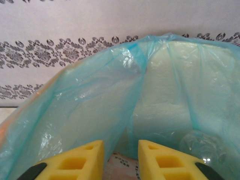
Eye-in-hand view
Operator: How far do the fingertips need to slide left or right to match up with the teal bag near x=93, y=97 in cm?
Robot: left 2.7
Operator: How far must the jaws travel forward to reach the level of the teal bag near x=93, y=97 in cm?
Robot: 6.5
